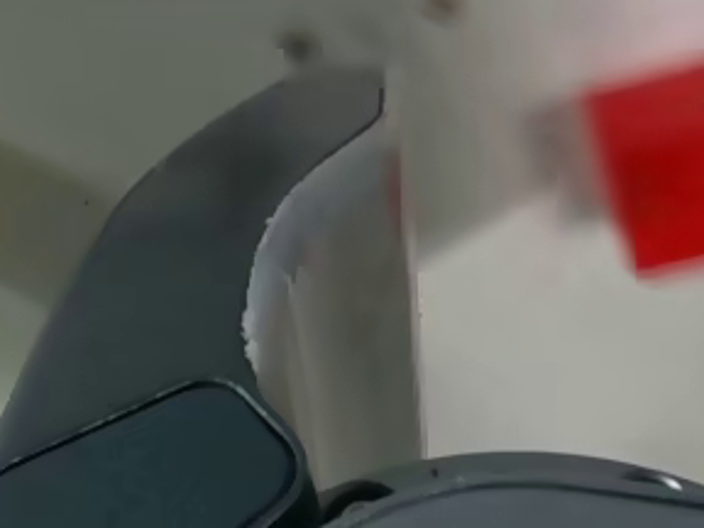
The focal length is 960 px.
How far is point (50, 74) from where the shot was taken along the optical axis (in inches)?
10.29

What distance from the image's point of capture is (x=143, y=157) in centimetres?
27.5

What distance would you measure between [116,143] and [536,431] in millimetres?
168

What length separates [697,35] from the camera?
0.809 feet

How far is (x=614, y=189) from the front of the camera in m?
0.240

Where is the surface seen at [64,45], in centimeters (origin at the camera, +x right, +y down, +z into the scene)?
(-7.7, -5.9, 25.6)

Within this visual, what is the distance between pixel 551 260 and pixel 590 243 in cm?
1.3

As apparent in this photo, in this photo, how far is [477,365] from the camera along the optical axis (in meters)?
0.314

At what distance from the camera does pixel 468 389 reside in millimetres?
320

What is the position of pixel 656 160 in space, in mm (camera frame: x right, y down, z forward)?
(76, -26, 233)

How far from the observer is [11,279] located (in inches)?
11.88

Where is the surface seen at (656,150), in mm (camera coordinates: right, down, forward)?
(76, -28, 232)

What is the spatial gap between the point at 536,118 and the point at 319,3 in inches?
2.69

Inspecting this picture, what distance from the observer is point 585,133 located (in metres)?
0.264

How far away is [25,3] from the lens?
0.820 feet
